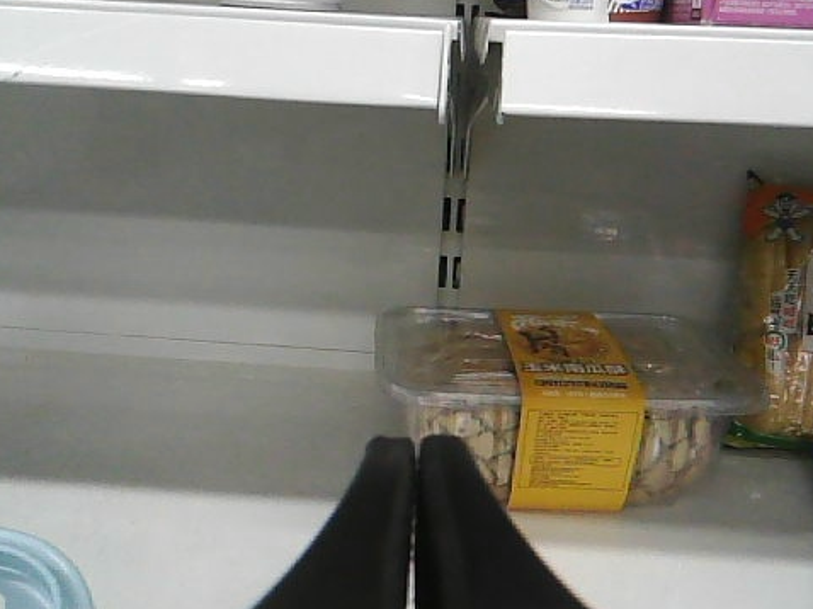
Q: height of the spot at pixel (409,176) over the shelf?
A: 17.3 centimetres
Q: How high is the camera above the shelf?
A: 30.7 centimetres
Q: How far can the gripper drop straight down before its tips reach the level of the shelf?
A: 23.9 centimetres
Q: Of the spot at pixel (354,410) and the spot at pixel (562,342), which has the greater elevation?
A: the spot at pixel (562,342)
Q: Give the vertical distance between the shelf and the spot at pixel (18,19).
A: 29.5 centimetres
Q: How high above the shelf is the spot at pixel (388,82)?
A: 27.8 centimetres
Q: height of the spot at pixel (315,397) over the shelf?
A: 0.0 centimetres
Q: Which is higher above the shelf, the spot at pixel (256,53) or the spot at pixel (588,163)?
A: the spot at pixel (256,53)
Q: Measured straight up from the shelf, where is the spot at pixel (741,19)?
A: 30.4 centimetres
